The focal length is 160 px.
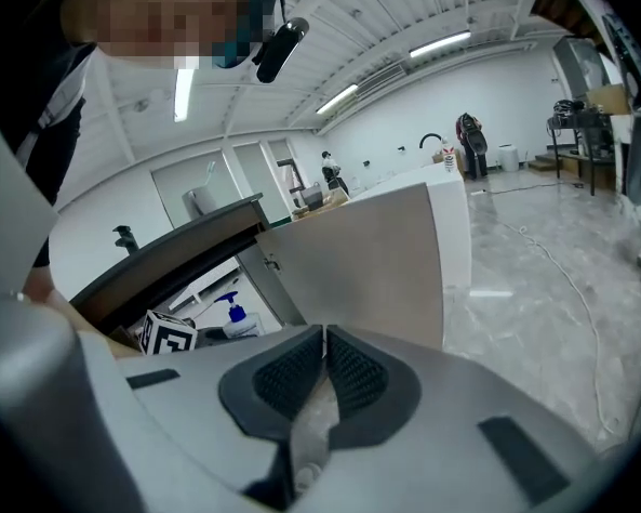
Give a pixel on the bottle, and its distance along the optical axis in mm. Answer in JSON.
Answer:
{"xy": [238, 317], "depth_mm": 294}

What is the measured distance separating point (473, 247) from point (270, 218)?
370.3cm

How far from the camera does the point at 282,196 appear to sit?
3890 mm

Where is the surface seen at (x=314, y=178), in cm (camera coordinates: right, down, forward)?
(-19.6, -225.5, 440.6)

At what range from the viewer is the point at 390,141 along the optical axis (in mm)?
3446

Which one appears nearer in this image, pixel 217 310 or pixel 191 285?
pixel 217 310

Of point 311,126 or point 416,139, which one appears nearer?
point 416,139

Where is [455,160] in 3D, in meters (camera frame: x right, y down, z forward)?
(0.689, -0.481, 0.604)

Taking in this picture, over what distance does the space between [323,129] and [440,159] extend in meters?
3.338

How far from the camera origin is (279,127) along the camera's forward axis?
132.04 inches

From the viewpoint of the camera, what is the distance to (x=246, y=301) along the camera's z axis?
5.496 feet

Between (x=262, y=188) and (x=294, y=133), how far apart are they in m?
2.034

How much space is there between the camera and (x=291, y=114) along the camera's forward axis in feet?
10.505

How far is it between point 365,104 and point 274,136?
8.178 ft

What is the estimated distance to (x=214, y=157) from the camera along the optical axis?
2.784 metres

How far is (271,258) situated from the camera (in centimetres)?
39.4

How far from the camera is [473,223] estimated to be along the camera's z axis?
1108 millimetres

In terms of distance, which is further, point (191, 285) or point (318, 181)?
point (318, 181)
